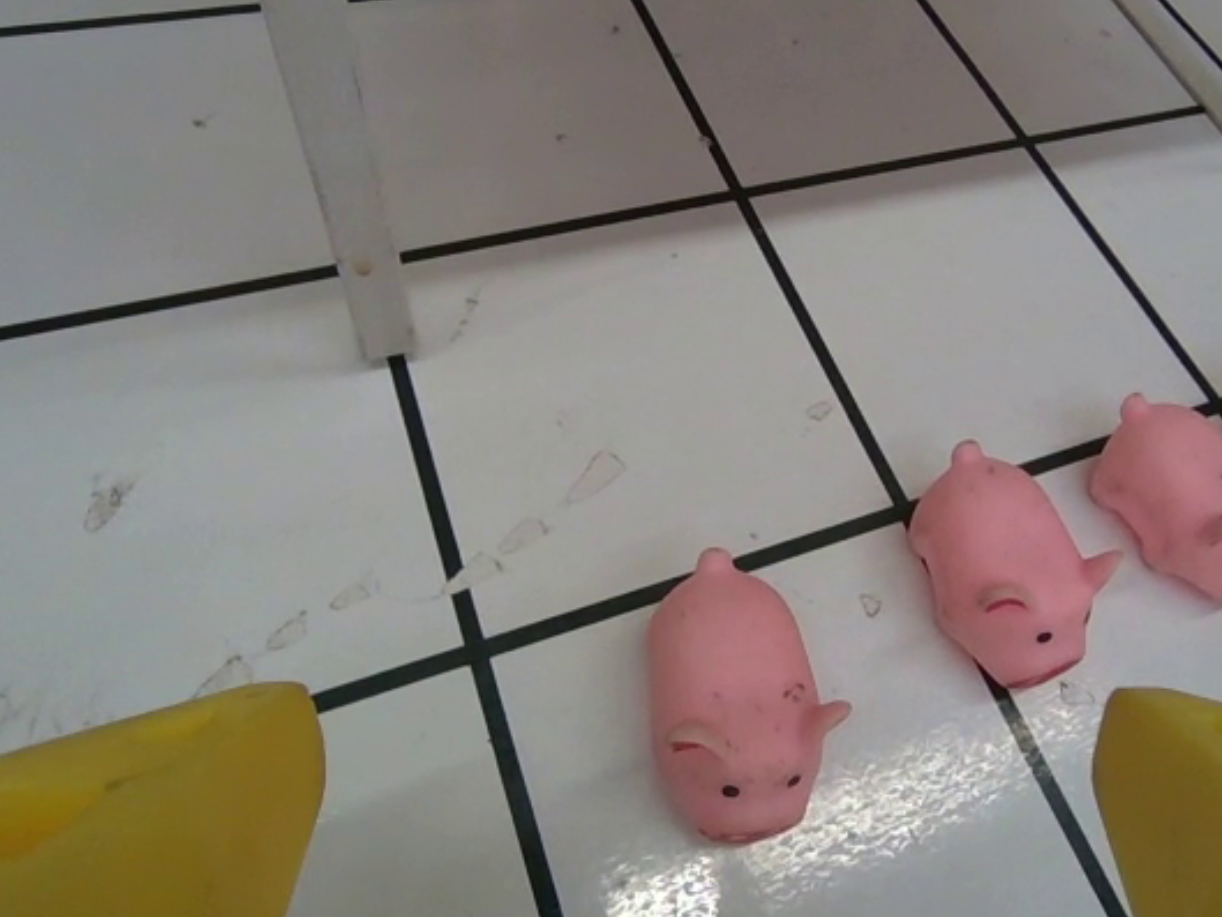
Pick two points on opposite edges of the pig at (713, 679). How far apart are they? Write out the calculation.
Real span ≈ 4.5 cm
Edge pixels: (665, 602), (801, 819)
Span in the image = √((801 - 665)² + (819 - 602)²) = 256 px
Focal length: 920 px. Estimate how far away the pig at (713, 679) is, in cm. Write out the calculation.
Depth = focal length · real span / span in the image = 920 · 4.5 / 256 = 16.2 cm
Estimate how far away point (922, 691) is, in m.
0.190
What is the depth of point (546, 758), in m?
0.172
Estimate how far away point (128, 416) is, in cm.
19.3
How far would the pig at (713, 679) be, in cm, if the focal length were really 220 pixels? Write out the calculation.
Depth = focal length · real span / span in the image = 220 · 4.5 / 256 = 3.9 cm
